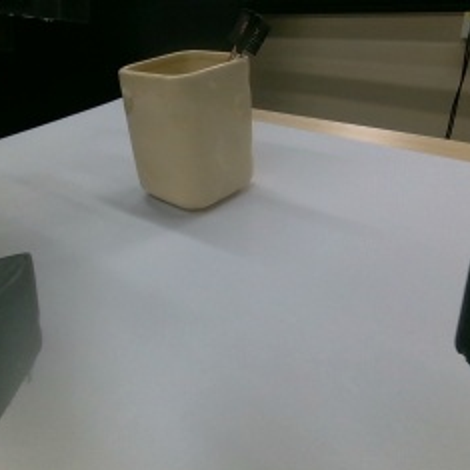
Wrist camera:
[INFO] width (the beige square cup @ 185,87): 99 millimeters
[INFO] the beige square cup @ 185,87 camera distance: 300 millimeters
